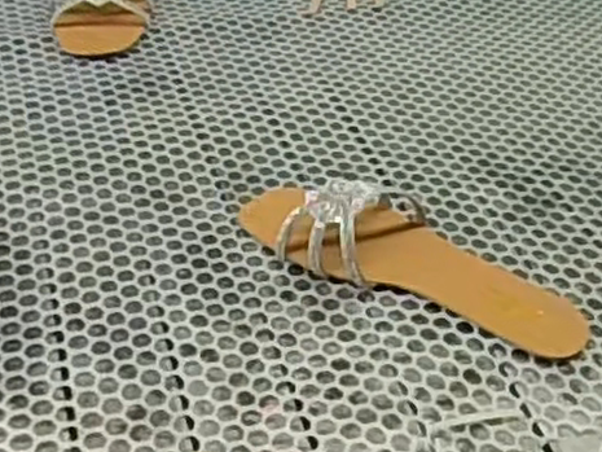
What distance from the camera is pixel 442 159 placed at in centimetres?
76.0

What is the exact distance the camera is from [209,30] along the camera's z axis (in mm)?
898

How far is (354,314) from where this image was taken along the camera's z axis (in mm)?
620

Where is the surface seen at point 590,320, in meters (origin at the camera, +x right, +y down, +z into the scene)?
(0.197, 0.064, 0.629)

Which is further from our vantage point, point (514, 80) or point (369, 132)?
point (514, 80)

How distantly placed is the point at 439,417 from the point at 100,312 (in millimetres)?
226

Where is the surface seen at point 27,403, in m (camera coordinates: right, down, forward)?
(-0.159, 0.103, 0.547)

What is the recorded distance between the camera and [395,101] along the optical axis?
82.0 centimetres

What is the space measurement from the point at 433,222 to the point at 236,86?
0.238 meters

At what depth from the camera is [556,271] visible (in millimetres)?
664

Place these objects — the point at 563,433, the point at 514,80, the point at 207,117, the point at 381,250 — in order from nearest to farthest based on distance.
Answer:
1. the point at 563,433
2. the point at 381,250
3. the point at 207,117
4. the point at 514,80

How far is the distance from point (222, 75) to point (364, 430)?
40.8cm

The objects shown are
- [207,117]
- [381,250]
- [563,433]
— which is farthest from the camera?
[207,117]

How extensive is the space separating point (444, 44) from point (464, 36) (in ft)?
0.095

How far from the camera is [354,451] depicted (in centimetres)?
52.7

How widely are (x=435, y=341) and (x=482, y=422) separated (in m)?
0.064

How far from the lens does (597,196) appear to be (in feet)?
2.423

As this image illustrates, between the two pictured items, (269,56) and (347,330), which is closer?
(347,330)

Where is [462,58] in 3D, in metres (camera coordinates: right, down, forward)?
(0.159, -0.164, 0.896)

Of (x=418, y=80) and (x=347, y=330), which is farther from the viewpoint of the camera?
(x=418, y=80)

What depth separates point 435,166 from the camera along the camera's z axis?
753mm

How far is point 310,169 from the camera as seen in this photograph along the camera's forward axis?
74.0 centimetres

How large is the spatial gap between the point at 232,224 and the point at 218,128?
121mm
